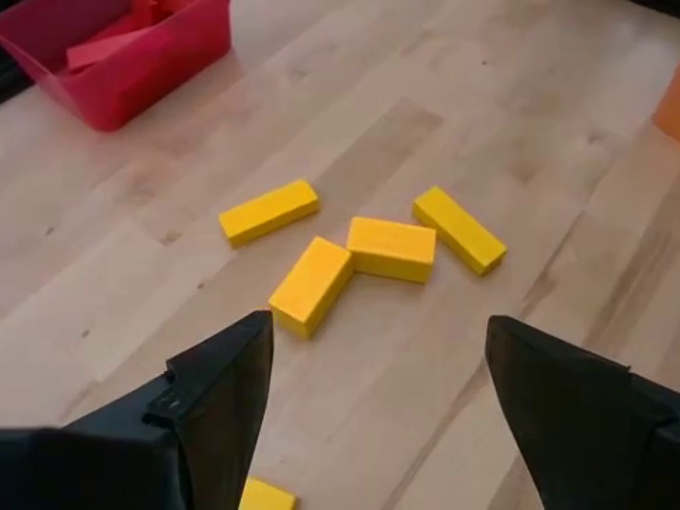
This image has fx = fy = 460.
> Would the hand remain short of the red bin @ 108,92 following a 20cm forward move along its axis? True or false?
True.
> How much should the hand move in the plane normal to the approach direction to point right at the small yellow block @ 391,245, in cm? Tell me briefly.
Go 2.7cm to the right and 4.3cm down.
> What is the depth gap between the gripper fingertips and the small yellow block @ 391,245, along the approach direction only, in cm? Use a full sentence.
The fingertips would draw even with the small yellow block @ 391,245 after a forward move of 20.4cm.
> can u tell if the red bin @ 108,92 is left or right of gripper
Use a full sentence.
For alignment with the red bin @ 108,92, the direction of travel is left.
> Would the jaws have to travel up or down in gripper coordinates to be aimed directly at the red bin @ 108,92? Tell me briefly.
It's up.
